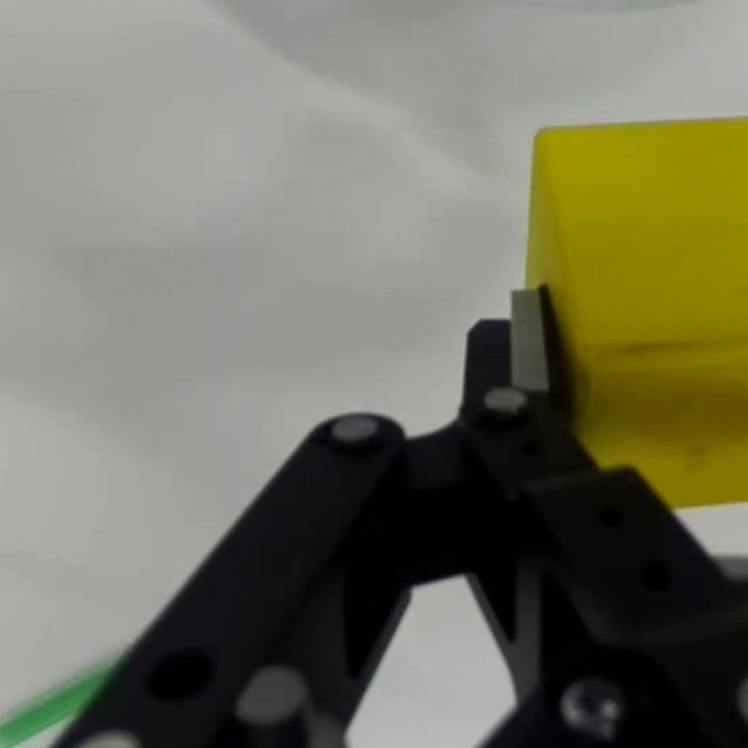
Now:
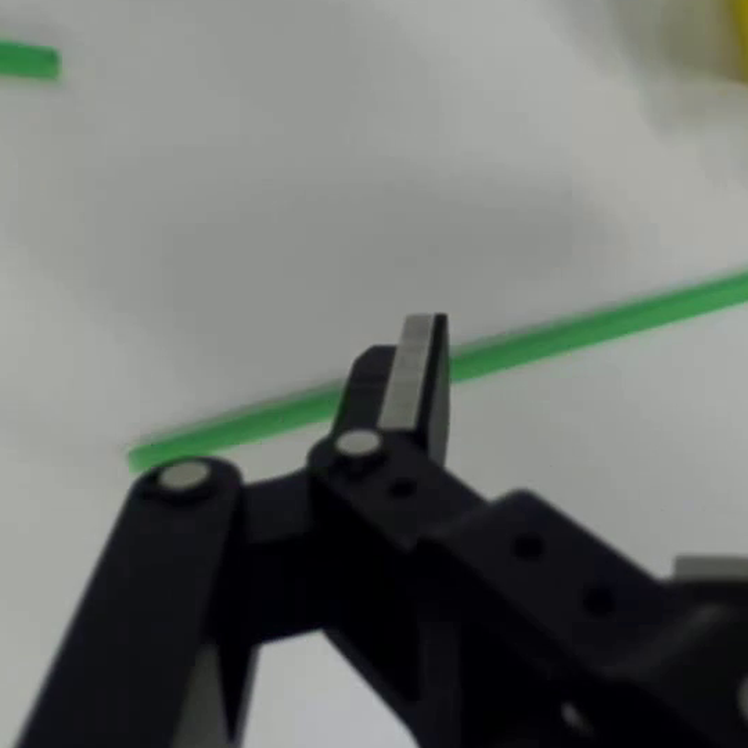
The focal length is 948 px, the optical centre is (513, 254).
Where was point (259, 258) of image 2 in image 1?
[67, 532]
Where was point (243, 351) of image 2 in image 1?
[74, 615]
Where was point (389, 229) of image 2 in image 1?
[186, 478]
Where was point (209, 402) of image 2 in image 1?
[54, 668]
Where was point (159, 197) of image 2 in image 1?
out of view
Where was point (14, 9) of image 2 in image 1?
out of view
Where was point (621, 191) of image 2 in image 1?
[392, 397]
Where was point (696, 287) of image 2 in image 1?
hidden
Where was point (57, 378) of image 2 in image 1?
out of view
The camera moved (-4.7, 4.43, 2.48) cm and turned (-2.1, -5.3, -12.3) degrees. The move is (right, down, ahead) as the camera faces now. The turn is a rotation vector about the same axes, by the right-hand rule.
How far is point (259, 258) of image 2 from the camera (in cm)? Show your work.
Match in image 1: (67, 532)
Lens distortion: small
With the camera's turn undone = (67, 532) rotated by (2.1, 5.3, 12.3) degrees = (130, 398)
Disparity in y = 398 - 258 = 140 px
Pixels from centre = 398 - 254 = 144 px
Depth = (focal length * move down - pixels from centre * move ahead) / disparity = (948 * 4.43 - 144 * 2.48) / 140 = (4199.64 - 357.12) / 140 = 3842.52 / 140 = 27.4 cm
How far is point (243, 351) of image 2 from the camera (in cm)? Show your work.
Match in image 1: (74, 615)
Lens distortion: small
With the camera's turn undone = (74, 615) rotated by (2.1, 5.3, 12.3) degrees = (121, 476)
Disparity in y = 476 - 351 = 125 px
Pixels from centre = 476 - 254 = 222 px
Depth = (focal length * move down - pixels from centre * move ahead) / disparity = (948 * 4.43 - 222 * 2.48) / 125 = (4199.64 - 550.56) / 125 = 3649.08 / 125 = 29.2 cm
